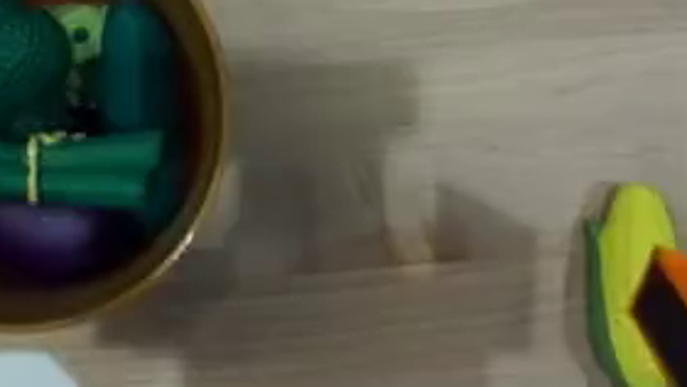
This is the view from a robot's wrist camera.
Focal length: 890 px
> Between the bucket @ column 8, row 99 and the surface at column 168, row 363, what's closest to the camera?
The bucket @ column 8, row 99.
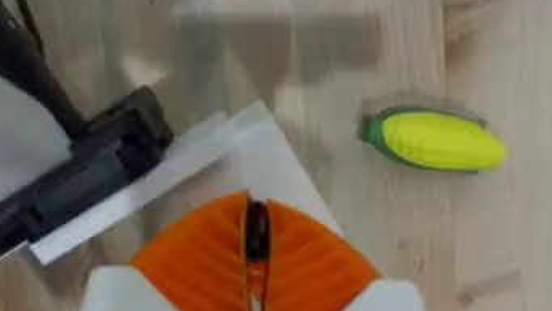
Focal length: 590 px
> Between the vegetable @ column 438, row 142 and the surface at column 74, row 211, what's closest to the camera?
The surface at column 74, row 211.
